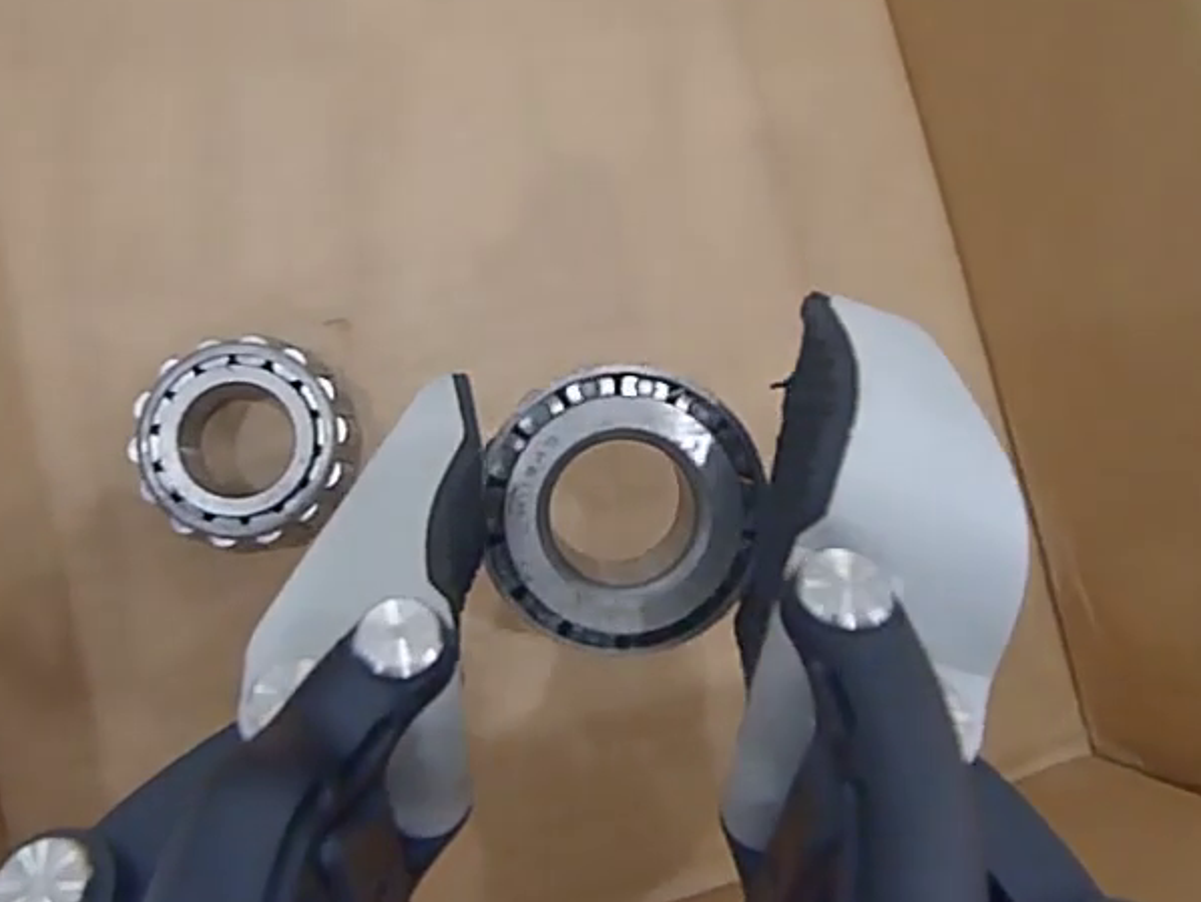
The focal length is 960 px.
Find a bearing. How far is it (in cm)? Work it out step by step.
Location: (539, 553)
Edges: (623, 366), (623, 651)
Size in the image = 651 - 366 = 285 px
Real size ~ 3.7 cm
Distance from the camera = focal length * real size / size in the image = 960 * 3.7 / 285 = 12.5 cm
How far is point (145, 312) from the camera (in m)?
0.172
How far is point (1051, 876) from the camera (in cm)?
7.3
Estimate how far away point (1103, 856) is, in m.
0.147
